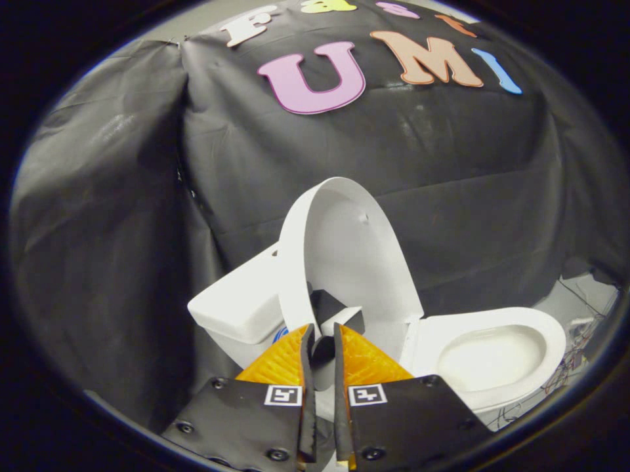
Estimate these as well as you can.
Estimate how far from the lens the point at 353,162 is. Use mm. About 547 millimetres from the camera.
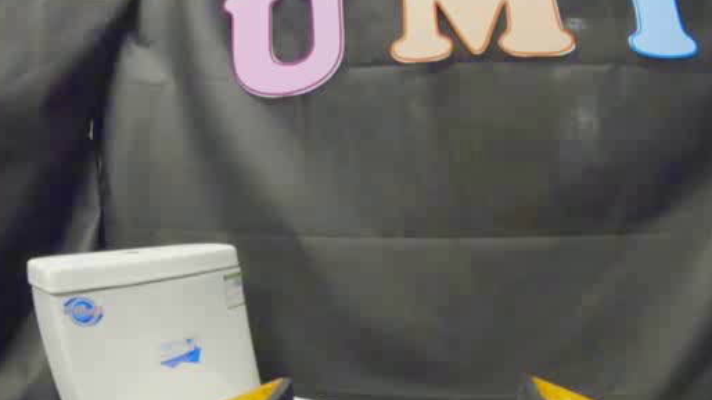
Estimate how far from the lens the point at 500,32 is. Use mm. About 751 millimetres from the camera.
